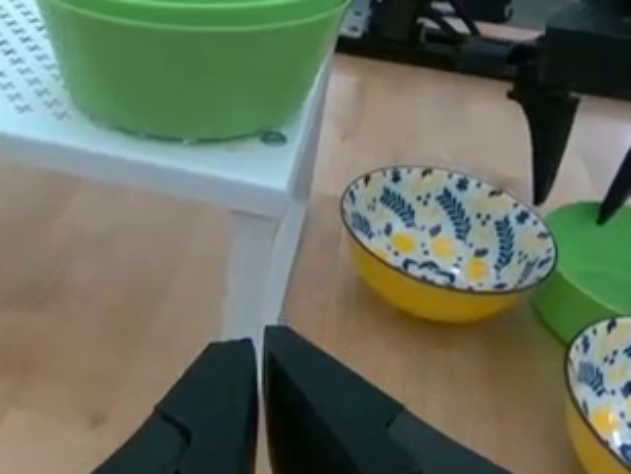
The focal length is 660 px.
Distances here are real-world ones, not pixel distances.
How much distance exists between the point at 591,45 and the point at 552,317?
152 millimetres

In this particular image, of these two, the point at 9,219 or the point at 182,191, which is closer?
the point at 182,191

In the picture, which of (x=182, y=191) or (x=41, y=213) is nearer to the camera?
(x=182, y=191)

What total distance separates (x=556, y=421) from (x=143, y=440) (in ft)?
1.146

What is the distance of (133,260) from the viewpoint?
41.9 centimetres

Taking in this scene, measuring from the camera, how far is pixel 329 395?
0.080 meters

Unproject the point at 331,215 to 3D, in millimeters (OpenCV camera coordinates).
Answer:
(9, -16, 497)

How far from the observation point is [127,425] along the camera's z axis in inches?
12.58

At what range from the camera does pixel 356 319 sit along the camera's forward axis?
1.352 feet

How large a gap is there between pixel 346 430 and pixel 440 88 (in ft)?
2.192

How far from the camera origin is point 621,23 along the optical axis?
15.05 inches

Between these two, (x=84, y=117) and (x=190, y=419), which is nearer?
(x=190, y=419)

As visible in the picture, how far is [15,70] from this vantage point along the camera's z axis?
26.1cm

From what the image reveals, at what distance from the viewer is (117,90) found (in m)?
0.214

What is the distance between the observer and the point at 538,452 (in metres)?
0.358

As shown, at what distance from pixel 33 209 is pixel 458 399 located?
0.986 ft

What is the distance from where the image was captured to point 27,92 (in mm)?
248

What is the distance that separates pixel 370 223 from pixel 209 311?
0.123 meters

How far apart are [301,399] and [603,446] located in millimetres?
250

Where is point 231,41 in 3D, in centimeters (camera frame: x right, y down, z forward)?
(-2.6, -5.9, 19.8)

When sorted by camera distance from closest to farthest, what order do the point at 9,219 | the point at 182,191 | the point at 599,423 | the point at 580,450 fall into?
the point at 182,191 < the point at 580,450 < the point at 599,423 < the point at 9,219

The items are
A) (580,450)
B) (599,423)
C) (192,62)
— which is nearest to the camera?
(192,62)

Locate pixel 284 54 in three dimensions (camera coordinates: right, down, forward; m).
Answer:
(-0.011, -0.059, 0.213)
